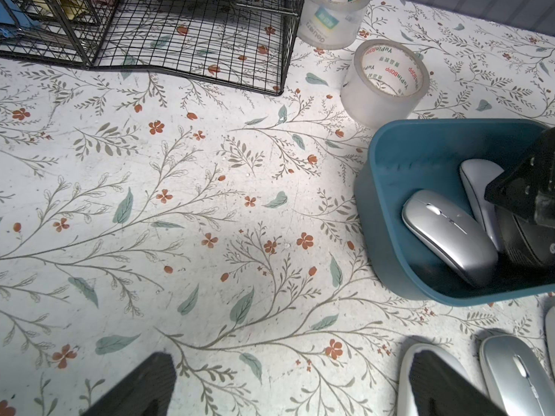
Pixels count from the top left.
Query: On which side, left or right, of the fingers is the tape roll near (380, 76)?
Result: right
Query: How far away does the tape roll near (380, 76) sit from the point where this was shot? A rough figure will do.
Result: 35 cm
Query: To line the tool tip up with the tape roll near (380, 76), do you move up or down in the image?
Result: up
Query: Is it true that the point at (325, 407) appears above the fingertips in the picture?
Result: no
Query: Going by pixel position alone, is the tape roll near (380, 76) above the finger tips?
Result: yes
